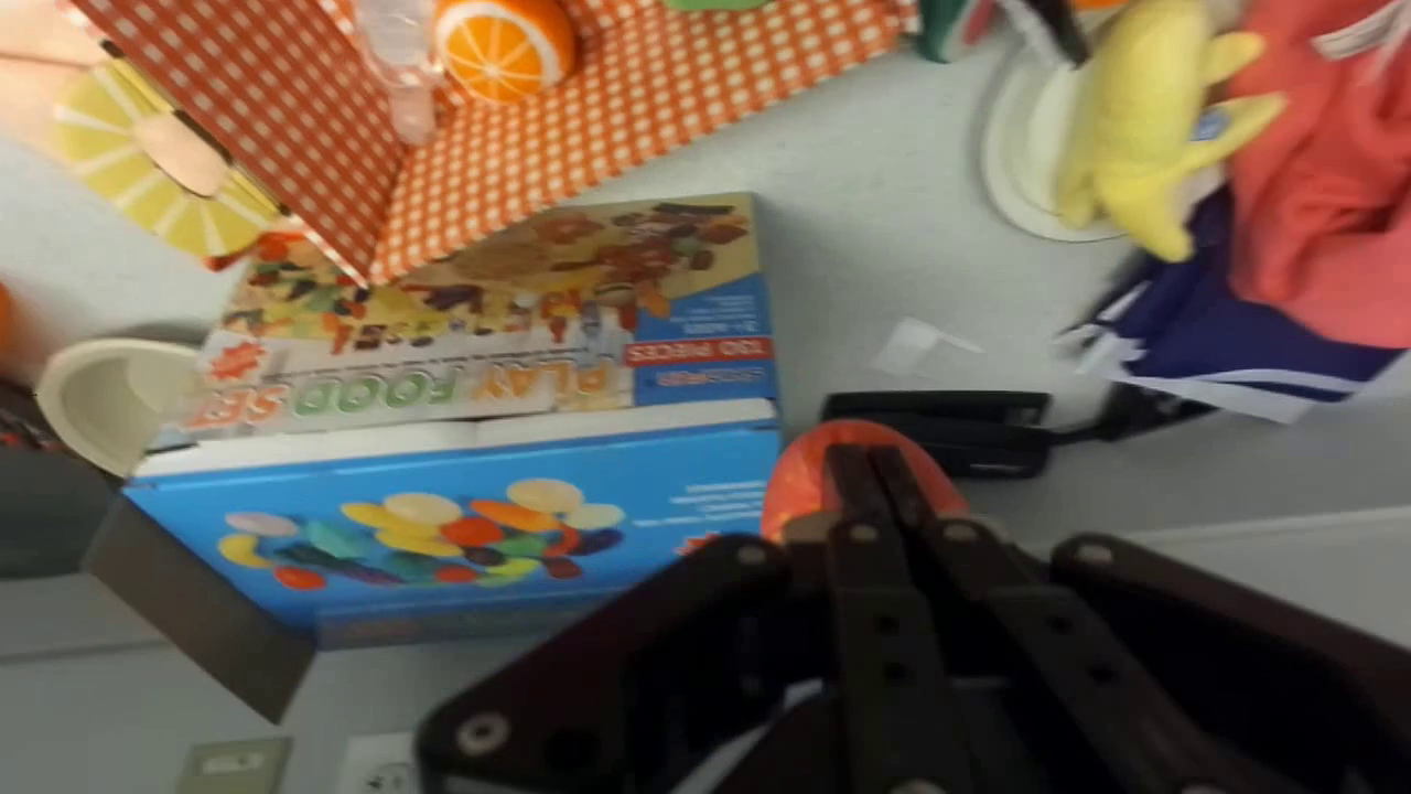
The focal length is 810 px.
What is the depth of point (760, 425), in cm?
32.9
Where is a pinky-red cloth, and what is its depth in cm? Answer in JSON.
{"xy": [1320, 174], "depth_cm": 40.5}
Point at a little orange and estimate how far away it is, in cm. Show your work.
Position in the image: (502, 36)
Edges: (437, 51), (574, 51)
Size in the image = 574 - 437 = 137 px
True size: about 5.9 cm
Depth = focal length * true size / size in the image = 810 * 5.9 / 137 = 34.9 cm
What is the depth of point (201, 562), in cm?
38.8
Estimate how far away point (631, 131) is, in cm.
33.1
